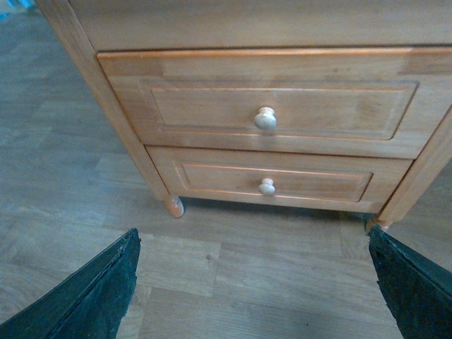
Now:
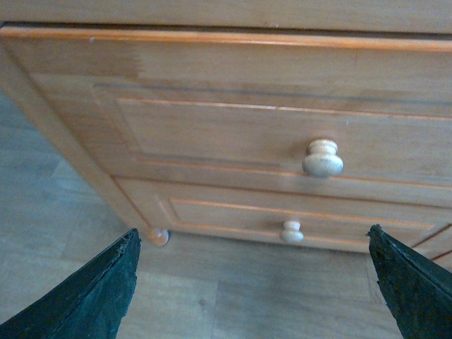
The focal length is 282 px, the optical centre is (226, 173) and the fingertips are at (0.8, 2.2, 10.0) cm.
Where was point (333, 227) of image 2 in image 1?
[296, 182]
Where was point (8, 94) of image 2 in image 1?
[92, 89]
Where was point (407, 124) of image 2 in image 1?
[305, 94]
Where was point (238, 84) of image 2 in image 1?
[213, 76]
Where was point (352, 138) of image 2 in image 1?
[280, 105]
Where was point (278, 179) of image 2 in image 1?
[248, 139]
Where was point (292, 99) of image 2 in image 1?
[242, 83]
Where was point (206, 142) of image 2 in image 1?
[201, 114]
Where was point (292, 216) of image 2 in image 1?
[265, 173]
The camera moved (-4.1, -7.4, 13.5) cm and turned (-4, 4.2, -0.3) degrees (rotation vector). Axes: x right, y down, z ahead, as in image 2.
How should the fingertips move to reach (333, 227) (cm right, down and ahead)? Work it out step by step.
Match in image 1: (296, 182)
Lens distortion: small
Corrected for the turn = (296, 182) rotated by (4, -4.2, 0.3) degrees = (274, 163)
Parallax in y = 163 - 227 = -64 px
Pixels from centre = 163 - 173 = -10 px
Depth = (focal length * move down - pixels from centre * move ahead) / parallax = (282 * (-7.4) - (-10) * 13.5) / (-64) = (-2086.8 - (-135)) / (-64) = -1951.8 / (-64) = 30.5 cm
Right of the camera = (x - centre x) * depth / focal length = (333 - 226) * 30.5 / 282 = 11.6 cm
Down from the camera = (y - centre y) * depth / focal length = (227 - 173) * 30.5 / 282 = 5.8 cm
From the fingertips = (right, down, depth) - fingertips = (11.6, 5.8, 30.5) - (0.8, 2.2, 10.0) = (10.8, 3.6, 20.5) cm
If I closed now, would that point be between the fingertips? no
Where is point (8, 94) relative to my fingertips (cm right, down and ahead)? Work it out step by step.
Match in image 1: (92, 89)
Lens distortion: small
Corrected for the turn = (92, 89) rotated by (4, -4.2, 0.3) degrees = (63, 62)
Parallax in x = 63 - 8 = 55 px
Pixels from centre = 63 - 226 = -163 px
Depth = (focal length * move right - pixels from centre * move ahead) / parallax = (282 * (-4.1) - (-163) * 13.5) / 55 = (-1156.2 - (-2200.5)) / 55 = 1044.3 / 55 = 19.0 cm
Right of the camera: about -14.9 cm
Down from the camera: about -5.4 cm
From the fingertips = (right, down, depth) - fingertips = (-14.9, -5.4, 19.0) - (0.8, 2.2, 10.0) = (-15.7, -7.6, 9.0) cm
If I closed now, would that point be between the fingertips? no
